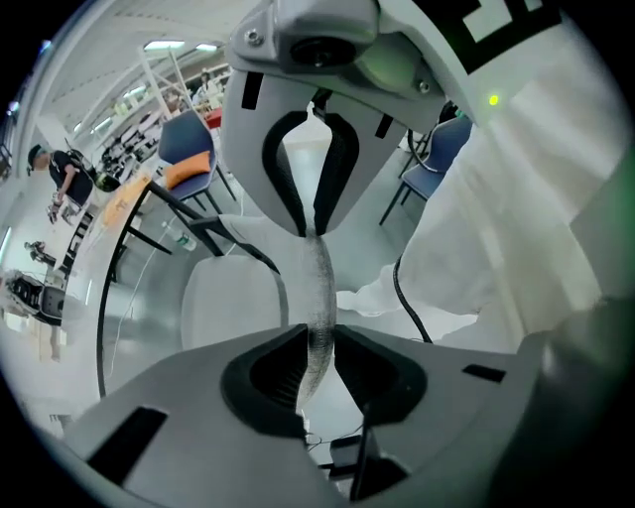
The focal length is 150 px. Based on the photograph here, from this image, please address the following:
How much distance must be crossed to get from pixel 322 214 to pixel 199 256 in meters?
1.35

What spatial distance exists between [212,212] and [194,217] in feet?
2.14

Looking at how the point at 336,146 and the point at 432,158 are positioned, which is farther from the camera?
the point at 432,158

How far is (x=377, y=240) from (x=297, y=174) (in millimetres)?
1033

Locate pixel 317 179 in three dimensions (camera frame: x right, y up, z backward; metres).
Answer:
(-0.026, 0.723, -1.396)

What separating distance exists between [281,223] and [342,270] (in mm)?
904

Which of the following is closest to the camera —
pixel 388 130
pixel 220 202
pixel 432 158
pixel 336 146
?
pixel 388 130

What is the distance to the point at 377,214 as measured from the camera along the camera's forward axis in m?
1.18

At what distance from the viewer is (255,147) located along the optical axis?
6.2 centimetres

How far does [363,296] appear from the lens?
0.73m

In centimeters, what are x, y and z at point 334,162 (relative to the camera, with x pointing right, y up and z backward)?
(1.0, 5.8, -8.7)

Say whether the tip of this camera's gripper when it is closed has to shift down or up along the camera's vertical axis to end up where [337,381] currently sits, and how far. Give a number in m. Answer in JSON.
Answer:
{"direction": "down", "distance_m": 0.665}

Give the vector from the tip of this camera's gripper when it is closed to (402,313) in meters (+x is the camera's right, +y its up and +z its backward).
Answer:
(0.532, -0.347, -0.757)

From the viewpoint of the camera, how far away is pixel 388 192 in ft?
4.25

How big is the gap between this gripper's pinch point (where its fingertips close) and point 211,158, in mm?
1271

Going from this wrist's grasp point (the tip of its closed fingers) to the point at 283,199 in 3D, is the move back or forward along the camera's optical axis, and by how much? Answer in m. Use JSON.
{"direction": "back", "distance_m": 0.019}

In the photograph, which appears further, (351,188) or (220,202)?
(220,202)

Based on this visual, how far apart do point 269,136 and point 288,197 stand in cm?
3.9

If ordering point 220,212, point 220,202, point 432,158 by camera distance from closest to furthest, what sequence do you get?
point 432,158, point 220,212, point 220,202

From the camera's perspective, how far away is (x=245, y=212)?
47.07 inches

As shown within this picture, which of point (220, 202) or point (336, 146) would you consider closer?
point (336, 146)

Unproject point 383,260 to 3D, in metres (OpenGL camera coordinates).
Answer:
(0.453, -0.061, -1.013)

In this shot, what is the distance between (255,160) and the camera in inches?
2.67

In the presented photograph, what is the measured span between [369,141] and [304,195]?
131.5 cm

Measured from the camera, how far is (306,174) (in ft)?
4.68

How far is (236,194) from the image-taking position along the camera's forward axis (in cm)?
128.4

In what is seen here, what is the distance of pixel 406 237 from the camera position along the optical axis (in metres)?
1.10
